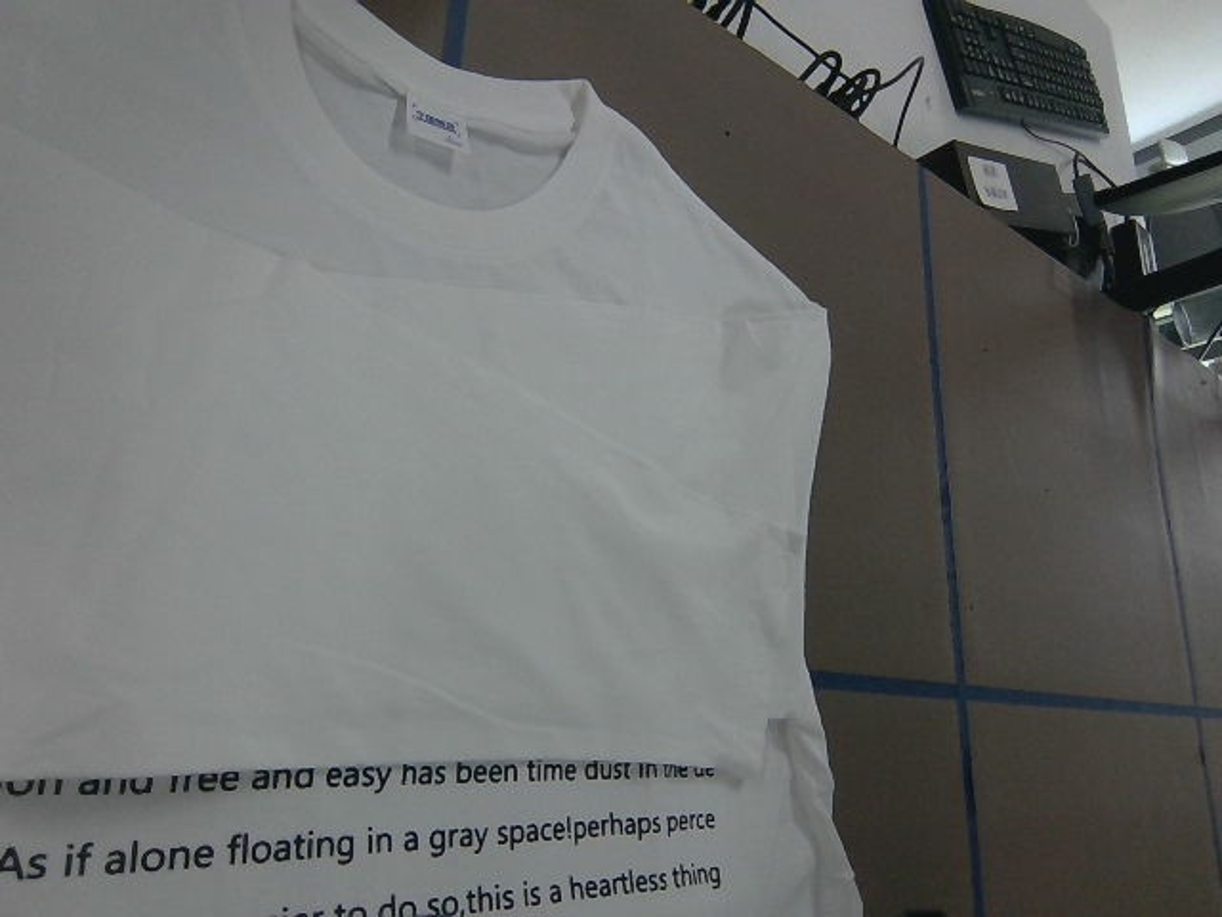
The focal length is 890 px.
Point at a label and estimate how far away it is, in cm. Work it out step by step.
Position in the image: (990, 176)
Edges: (985, 160), (1001, 209)
Size in the image = √((1001 − 985)² + (209 − 160)²) = 52 px
True size ≈ 5.2 cm
Distance from the camera = focal length × true size / size in the image = 890 × 5.2 / 52 = 89.0 cm
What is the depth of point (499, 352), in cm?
39.9
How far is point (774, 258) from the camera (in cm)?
55.1
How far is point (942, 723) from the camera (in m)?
0.555
